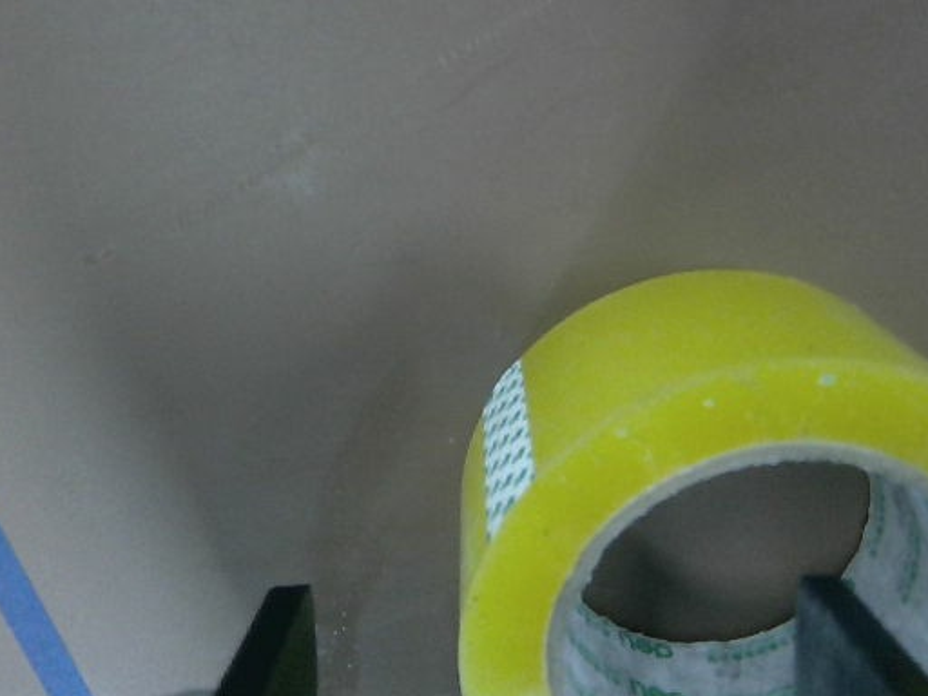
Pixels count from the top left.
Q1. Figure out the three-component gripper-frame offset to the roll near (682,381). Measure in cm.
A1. Head 1.8 centimetres to the right, 4.9 centimetres up and 2.7 centimetres back.

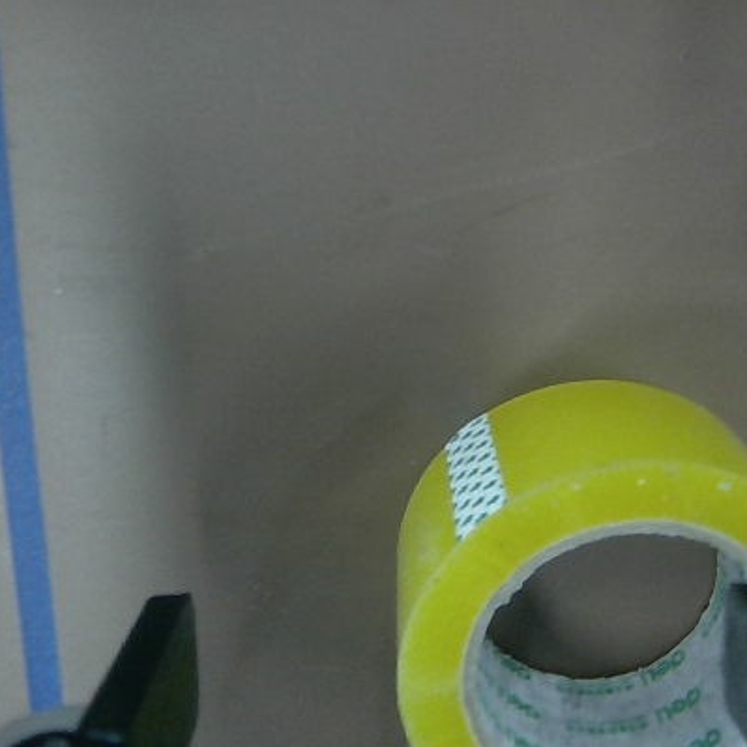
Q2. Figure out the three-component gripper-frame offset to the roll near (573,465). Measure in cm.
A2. Head 2.9 centimetres to the right, 1.8 centimetres up and 3.4 centimetres forward.

